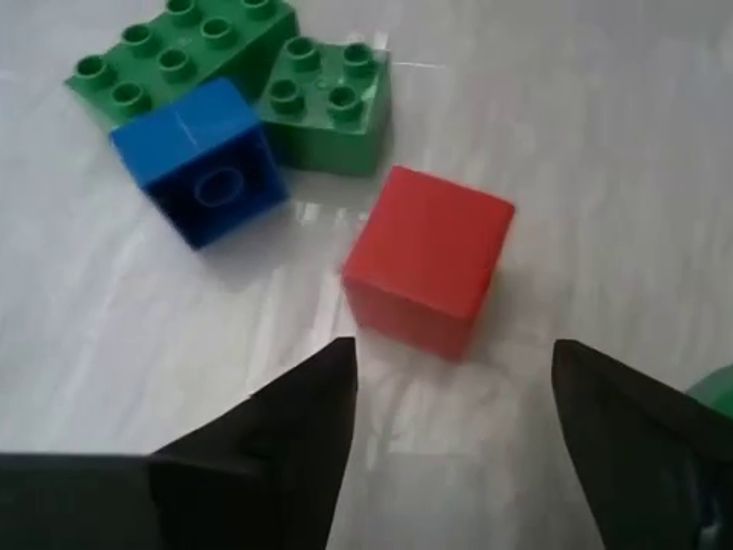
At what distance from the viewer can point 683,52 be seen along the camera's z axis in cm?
16.3

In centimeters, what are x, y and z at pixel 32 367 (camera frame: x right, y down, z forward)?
(-8.5, 2.4, 13.0)

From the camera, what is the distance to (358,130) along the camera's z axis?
5.12 inches

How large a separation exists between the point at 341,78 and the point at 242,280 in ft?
0.20

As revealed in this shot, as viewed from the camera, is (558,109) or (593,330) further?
(558,109)

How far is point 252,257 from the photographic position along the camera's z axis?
0.457 feet

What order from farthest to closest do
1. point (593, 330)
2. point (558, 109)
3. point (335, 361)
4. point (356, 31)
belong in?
point (356, 31) → point (558, 109) → point (593, 330) → point (335, 361)

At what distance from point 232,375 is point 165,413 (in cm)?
1.8

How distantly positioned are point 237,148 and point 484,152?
7.3 centimetres

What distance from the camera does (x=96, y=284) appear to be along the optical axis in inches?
5.47

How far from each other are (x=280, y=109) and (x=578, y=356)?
3.77 inches

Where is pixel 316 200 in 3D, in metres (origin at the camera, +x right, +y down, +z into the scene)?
(-0.014, -0.021, 0.146)

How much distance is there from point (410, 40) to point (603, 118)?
2.80 inches

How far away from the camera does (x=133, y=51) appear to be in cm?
14.4

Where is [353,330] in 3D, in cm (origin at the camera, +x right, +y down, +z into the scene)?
(-0.3, 1.4, 12.8)

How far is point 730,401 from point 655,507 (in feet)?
0.11

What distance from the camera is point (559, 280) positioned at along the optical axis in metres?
0.13

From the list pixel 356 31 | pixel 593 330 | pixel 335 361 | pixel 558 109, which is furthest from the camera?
pixel 356 31

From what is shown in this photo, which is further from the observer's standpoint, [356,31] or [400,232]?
[356,31]

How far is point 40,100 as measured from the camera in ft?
0.56

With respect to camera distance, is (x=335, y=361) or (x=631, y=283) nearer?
(x=335, y=361)

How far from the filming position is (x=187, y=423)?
0.12 meters

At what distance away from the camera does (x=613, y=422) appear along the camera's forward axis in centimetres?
7.6
